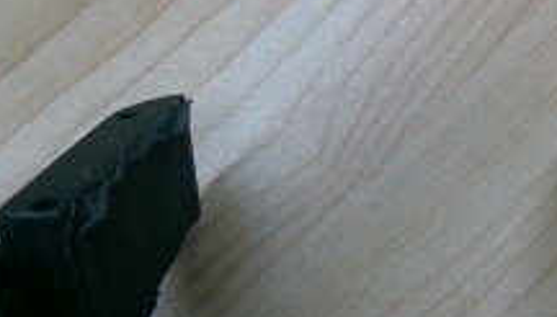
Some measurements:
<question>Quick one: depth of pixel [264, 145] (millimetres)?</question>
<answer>about 110 mm</answer>
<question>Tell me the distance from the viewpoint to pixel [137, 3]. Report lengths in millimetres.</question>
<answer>about 127 mm</answer>
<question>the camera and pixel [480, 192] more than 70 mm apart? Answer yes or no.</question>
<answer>yes</answer>
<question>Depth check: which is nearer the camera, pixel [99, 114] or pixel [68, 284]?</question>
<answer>pixel [68, 284]</answer>
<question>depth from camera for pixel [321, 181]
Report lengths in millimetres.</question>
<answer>about 105 mm</answer>
